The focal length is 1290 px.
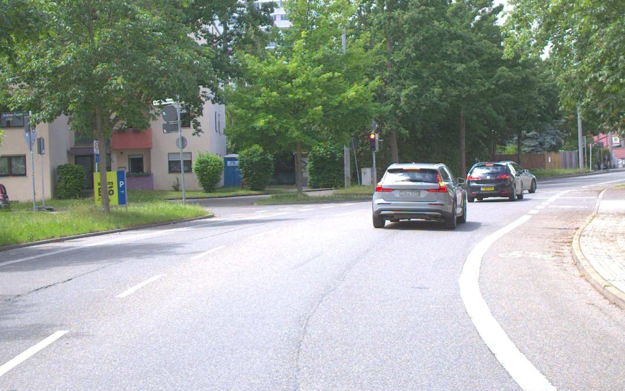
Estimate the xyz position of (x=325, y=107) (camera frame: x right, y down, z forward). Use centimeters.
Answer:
(63, -410, 6028)

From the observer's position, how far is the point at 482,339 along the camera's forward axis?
1165 centimetres

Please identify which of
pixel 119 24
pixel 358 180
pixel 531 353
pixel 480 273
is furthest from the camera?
pixel 358 180

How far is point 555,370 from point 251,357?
2387 mm

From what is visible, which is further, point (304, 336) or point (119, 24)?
point (119, 24)

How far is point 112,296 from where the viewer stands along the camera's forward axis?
600 inches

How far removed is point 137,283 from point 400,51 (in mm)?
58365

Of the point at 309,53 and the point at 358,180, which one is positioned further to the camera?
the point at 358,180

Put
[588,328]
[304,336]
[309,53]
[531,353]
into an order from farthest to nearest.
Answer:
1. [309,53]
2. [588,328]
3. [304,336]
4. [531,353]

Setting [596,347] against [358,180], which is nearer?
[596,347]

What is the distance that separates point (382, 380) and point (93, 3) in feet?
100

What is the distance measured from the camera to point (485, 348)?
36.5 feet

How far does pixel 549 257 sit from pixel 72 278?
822cm

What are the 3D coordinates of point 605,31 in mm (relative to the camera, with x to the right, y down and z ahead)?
(5791, -3219, 25528)

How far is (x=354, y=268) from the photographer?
18.9 meters

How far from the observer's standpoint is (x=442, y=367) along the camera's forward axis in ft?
33.3

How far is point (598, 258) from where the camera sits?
2053 cm

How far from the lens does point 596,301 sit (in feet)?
50.5

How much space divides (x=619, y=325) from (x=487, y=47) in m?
62.2

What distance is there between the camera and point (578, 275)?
18.8m

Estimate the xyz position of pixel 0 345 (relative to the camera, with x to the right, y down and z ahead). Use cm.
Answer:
(-271, 130, 1123)

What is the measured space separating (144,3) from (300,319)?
83.8ft

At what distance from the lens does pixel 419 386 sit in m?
9.18
